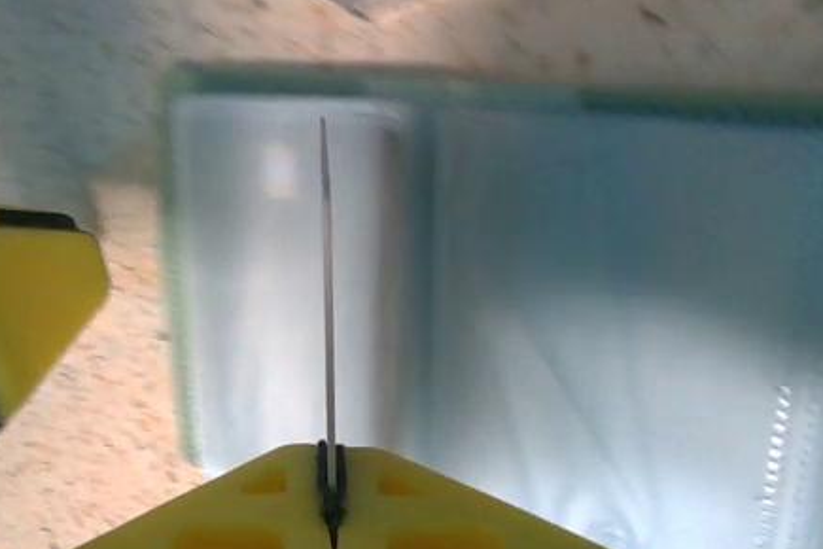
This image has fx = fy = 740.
The thin card at (324, 283) lies roughly seven centimetres from the fingertips.
